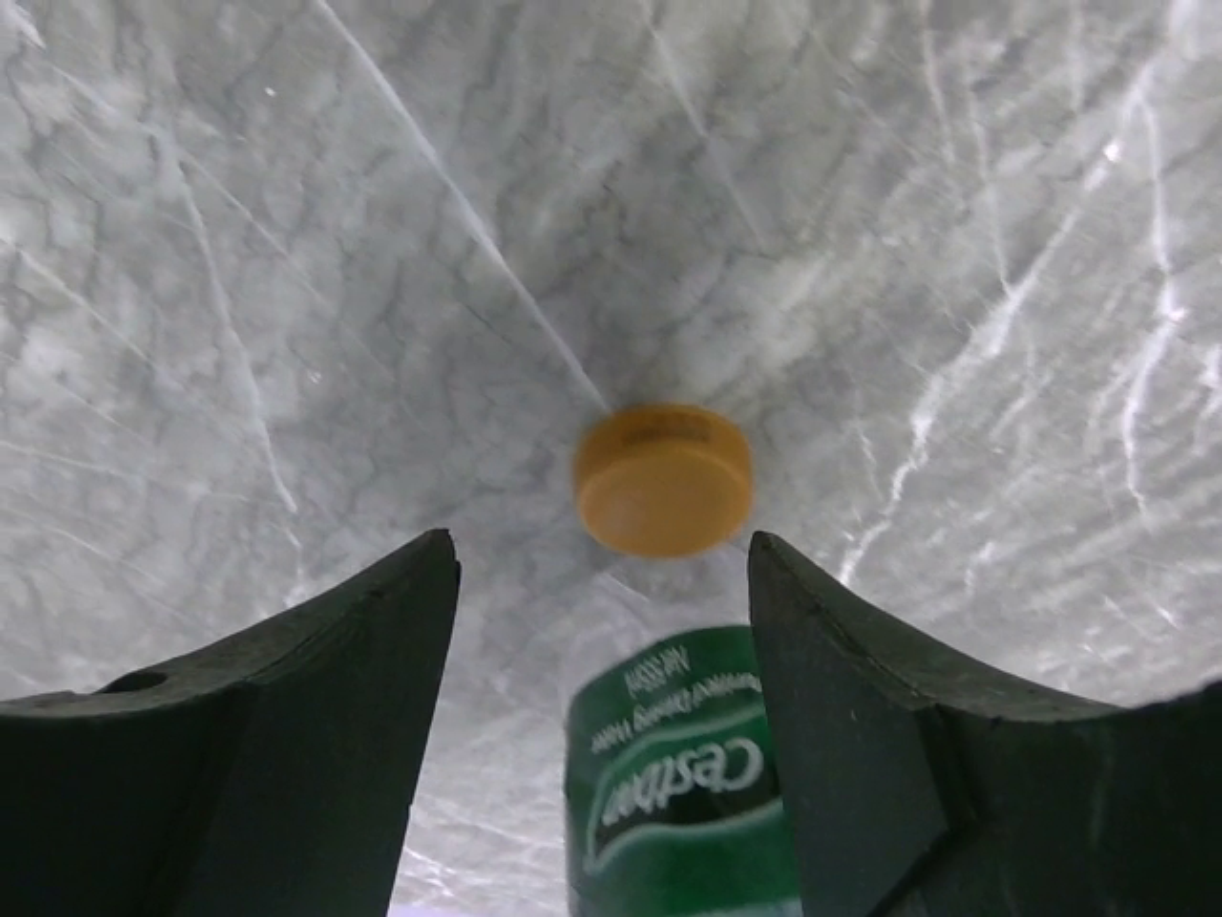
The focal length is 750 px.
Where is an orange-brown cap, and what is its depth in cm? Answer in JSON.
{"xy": [663, 480], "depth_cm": 16.1}
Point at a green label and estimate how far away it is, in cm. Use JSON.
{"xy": [678, 784], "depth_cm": 14.3}
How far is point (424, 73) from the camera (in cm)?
11.0
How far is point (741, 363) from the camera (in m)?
0.151
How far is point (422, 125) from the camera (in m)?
0.115
